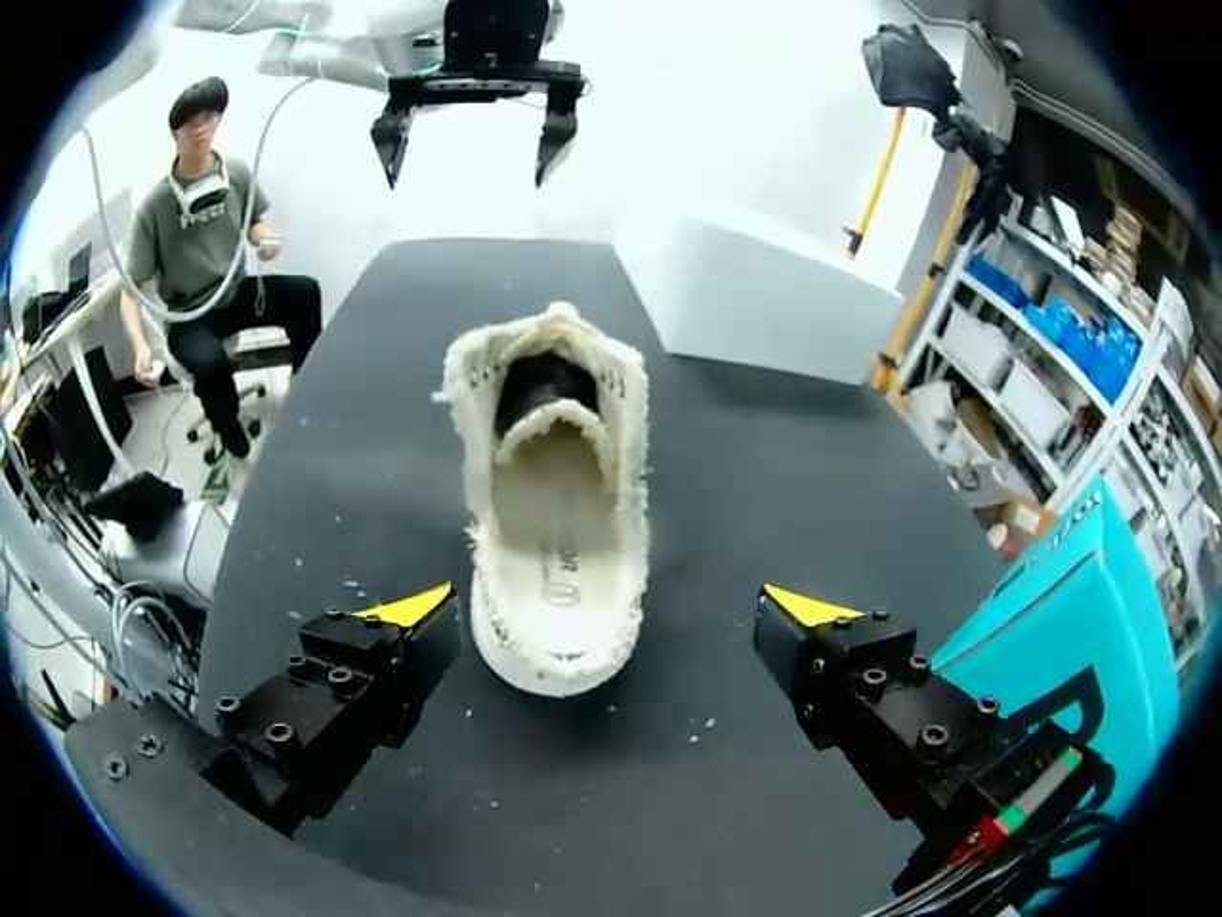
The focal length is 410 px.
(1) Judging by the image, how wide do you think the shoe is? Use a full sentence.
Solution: The true width of the shoe is 7.4 centimetres.
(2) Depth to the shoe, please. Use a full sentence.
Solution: The shoe appears at a camera distance of 19.3 centimetres.
